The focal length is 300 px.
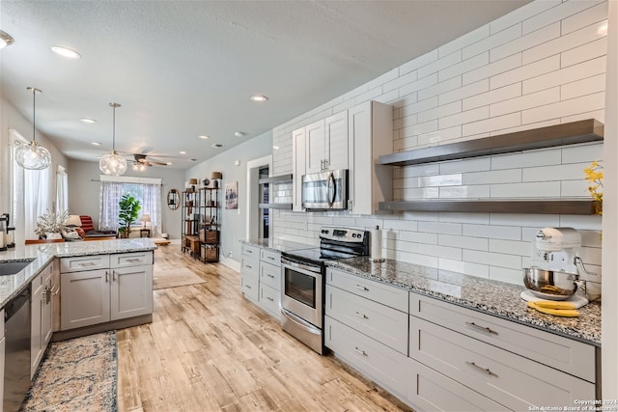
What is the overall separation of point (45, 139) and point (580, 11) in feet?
24.1

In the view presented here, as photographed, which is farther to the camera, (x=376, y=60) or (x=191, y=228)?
(x=191, y=228)

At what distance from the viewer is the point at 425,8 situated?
1.87m

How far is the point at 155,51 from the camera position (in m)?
2.38

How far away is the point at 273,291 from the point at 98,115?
3410 mm

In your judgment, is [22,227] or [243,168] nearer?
[22,227]

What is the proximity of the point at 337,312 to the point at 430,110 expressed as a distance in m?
1.84

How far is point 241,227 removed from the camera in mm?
5926

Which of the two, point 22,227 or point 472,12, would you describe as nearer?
point 472,12

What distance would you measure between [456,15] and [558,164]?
1.15 m

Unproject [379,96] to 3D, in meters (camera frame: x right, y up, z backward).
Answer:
(0.68, 1.06, -2.87)

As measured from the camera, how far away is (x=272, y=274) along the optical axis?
11.4 feet

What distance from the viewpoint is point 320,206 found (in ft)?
10.3

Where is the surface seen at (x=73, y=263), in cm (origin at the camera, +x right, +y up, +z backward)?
(-235, -58, -296)

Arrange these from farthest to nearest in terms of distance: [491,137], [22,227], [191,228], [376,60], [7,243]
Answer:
[191,228] > [22,227] > [7,243] > [376,60] > [491,137]

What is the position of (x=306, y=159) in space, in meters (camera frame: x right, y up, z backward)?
(-0.03, 0.53, -3.37)

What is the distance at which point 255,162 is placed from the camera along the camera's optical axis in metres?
5.30

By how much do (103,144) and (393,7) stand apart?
630cm

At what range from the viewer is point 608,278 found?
1.05 m

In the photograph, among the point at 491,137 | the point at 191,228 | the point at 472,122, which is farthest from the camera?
the point at 191,228

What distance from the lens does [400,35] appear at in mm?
2172

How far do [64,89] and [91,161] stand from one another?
6887mm

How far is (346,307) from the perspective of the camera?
2.42 metres
